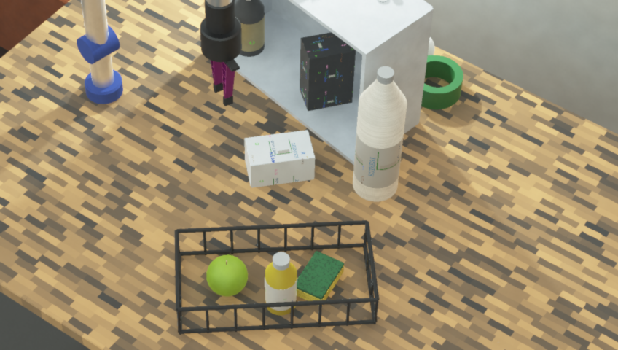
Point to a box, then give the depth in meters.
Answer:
(326, 71), 2.661 meters

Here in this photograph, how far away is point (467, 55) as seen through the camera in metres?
3.193

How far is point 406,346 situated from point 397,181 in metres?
0.361

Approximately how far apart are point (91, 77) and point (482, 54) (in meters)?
0.953

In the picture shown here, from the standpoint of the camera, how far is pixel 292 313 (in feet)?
7.761

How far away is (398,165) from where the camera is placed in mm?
2551

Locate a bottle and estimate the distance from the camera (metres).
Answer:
(379, 138), 2.457 metres

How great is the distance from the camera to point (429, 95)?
272.9cm

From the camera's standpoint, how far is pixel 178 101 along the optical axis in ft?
9.043

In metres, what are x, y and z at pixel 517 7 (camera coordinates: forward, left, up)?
(2.997, -0.466, 0.374)

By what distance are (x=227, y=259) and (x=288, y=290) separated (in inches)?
5.14

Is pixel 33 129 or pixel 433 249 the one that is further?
pixel 33 129

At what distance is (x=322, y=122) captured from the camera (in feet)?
8.909

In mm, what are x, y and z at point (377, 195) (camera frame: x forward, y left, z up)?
(2584, -131, -40)

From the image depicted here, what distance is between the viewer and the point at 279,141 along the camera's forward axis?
8.541 feet

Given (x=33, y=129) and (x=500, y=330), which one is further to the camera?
(x=33, y=129)

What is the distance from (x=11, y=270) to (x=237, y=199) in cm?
44.7

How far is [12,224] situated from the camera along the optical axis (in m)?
2.542
